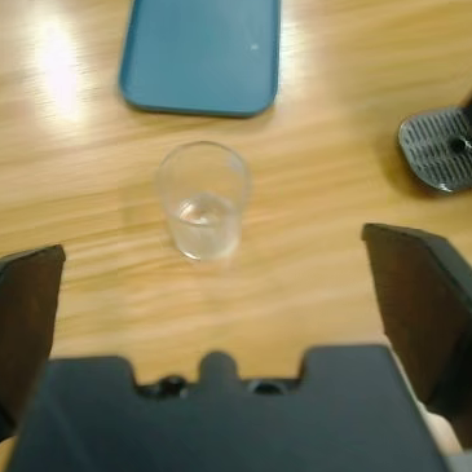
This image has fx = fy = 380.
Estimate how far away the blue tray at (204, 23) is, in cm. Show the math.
Actual size ≈ 17.1 cm
Opposite edges: (128, 28), (278, 37)
Apparent size = √((278 − 128)² + (37 − 28)²) = 150 px
Distance = focal length × actual size / apparent size = 380 × 17.1 / 150 = 43.3 cm
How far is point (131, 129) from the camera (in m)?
0.401
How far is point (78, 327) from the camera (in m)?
0.338
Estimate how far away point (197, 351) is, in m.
0.330
